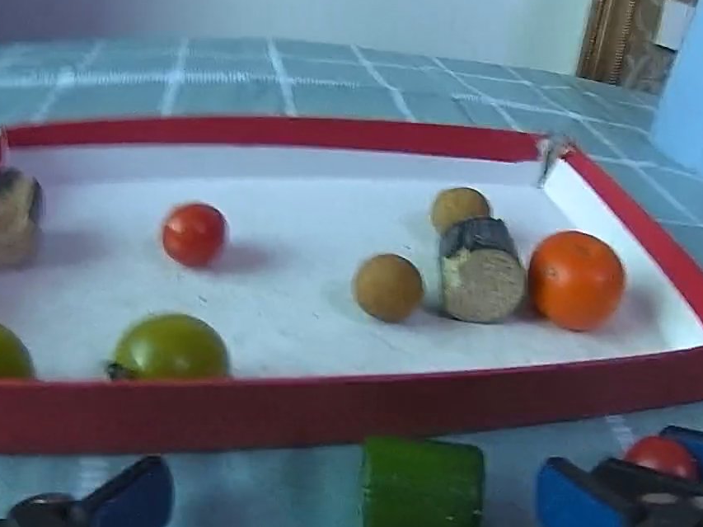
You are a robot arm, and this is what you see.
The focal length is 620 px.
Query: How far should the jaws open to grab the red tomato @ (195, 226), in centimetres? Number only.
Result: 2.5
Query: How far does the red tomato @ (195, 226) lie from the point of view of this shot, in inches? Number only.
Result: 9.3
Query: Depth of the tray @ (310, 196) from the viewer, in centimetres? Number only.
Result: 30.9
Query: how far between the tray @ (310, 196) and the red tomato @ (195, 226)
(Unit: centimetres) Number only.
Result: 8.7
